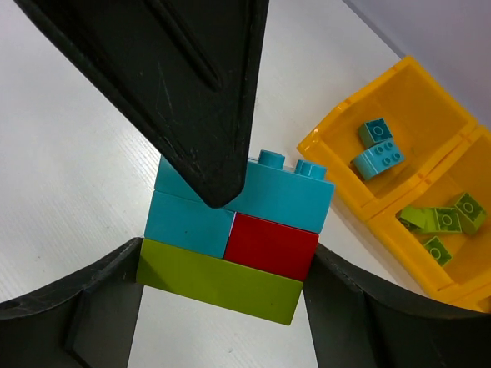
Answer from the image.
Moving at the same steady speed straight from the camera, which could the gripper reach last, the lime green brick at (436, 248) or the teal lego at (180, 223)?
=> The lime green brick
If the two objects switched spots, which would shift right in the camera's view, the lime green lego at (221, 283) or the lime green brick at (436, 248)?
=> The lime green lego
